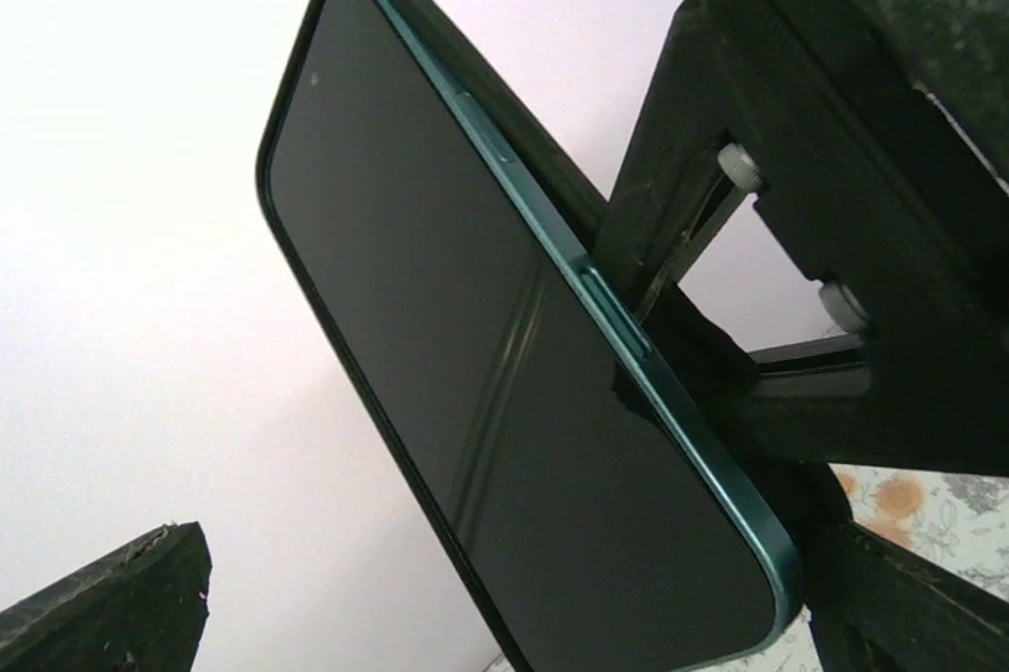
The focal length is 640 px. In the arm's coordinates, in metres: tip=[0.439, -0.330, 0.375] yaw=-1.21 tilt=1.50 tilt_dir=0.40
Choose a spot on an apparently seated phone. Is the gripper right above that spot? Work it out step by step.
Apparently seated phone: pixel (621, 551)
Spot straight below the gripper: (612, 668)
Gap right in the image ≈ 0.012 m
Gap up in the image ≈ 0.007 m
Image right, in the arm's axes = (cos(yaw), sin(yaw)) = (cos(-1.21), sin(-1.21)) = (0.353, -0.936)
Image up, in the arm's axes = (-sin(yaw), cos(yaw)) = (0.936, 0.353)
Move = gap right * image right + gap up * image up = 0.012 * (0.353, -0.936) + 0.007 * (0.936, 0.353) = (0.011, -0.009) m
Target = tip + move = (0.439, -0.330) + (0.011, -0.009) = (0.450, -0.339) m
Length of the move = sqrt(0.011^2 + (-0.009)^2) = 0.014 m
Lined up (within 0.02 m)? 0.014 < 0.02, so yes
